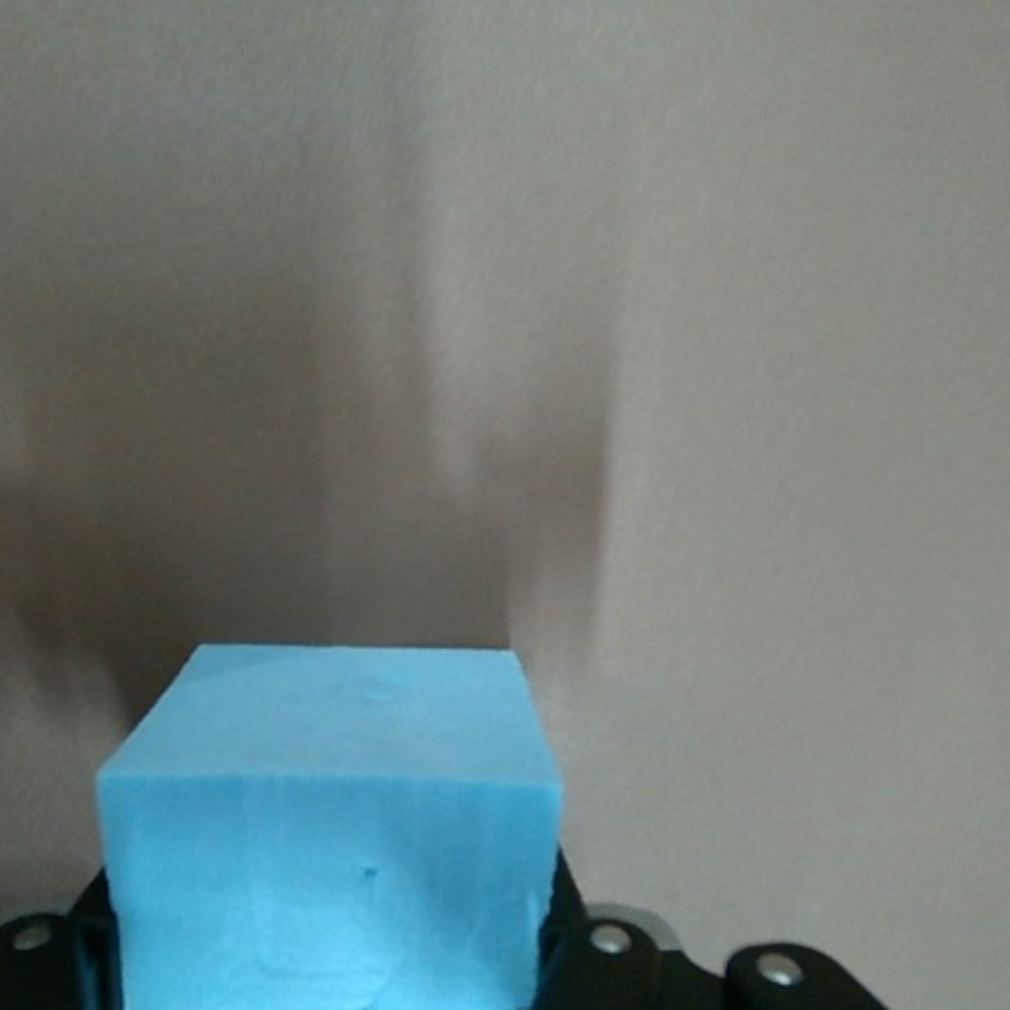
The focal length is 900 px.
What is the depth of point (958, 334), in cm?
15.9
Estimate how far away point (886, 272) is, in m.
0.15
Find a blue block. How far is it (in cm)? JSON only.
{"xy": [330, 820], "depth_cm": 11.4}
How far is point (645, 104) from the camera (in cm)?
14.4
